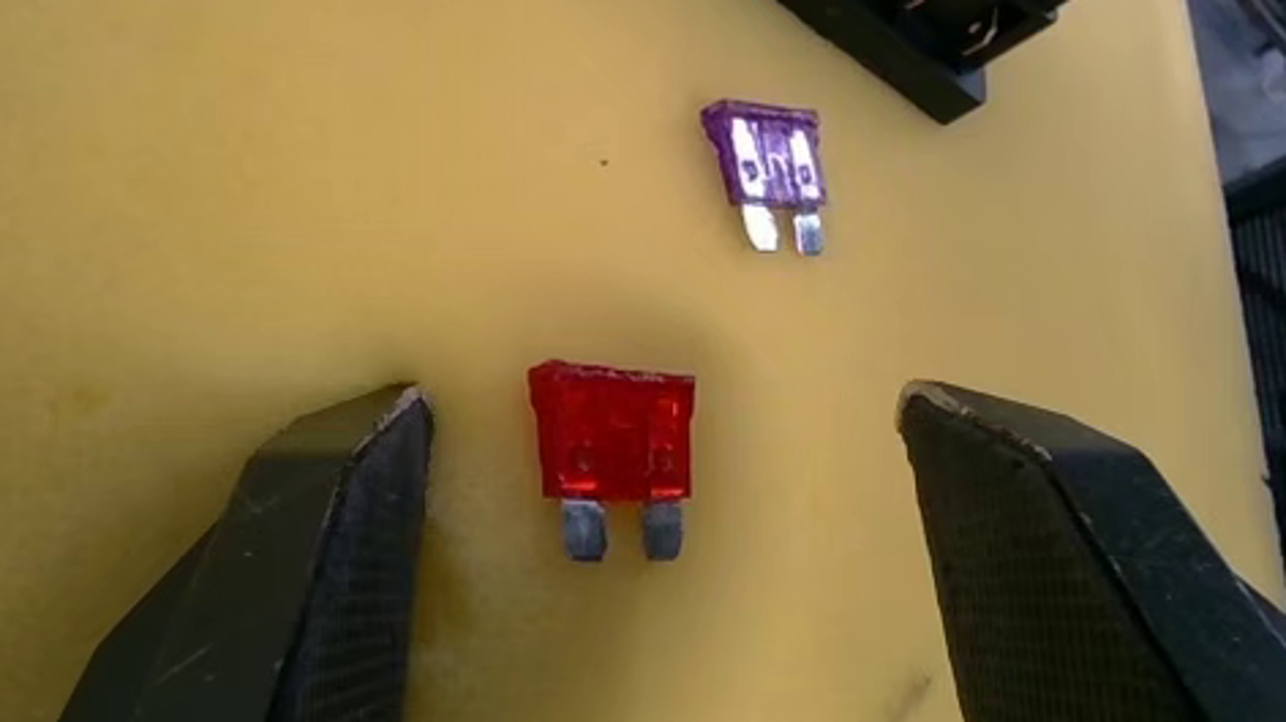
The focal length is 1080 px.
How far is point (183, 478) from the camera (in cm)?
8.4
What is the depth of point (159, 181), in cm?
9.0
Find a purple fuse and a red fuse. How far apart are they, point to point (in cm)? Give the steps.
Purple fuse: pixel (769, 145), depth ≈ 13.7 cm
Red fuse: pixel (611, 426), depth ≈ 10.6 cm
Difference across the image ≈ 3.9 cm
Depth difference = 13.7 - 10.6 = 3.1 cm
Total distance = sqrt(difference across the image^2 + depth difference^2) = sqrt(3.9^2 + 3.1^2) = 5.0 cm
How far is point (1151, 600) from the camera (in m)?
0.06
